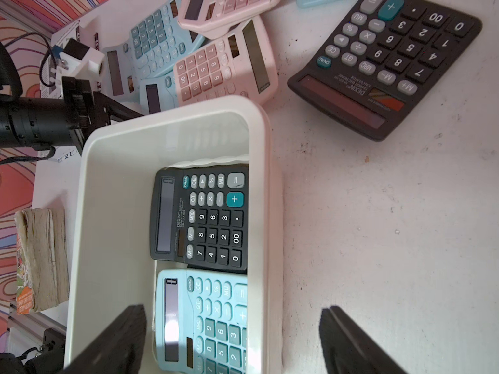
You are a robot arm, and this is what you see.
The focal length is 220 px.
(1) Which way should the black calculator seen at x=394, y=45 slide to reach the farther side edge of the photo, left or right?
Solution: left
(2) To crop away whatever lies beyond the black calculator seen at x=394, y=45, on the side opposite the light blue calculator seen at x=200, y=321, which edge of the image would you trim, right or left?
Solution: right
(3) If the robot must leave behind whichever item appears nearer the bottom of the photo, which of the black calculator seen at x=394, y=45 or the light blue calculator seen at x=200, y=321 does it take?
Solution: the black calculator
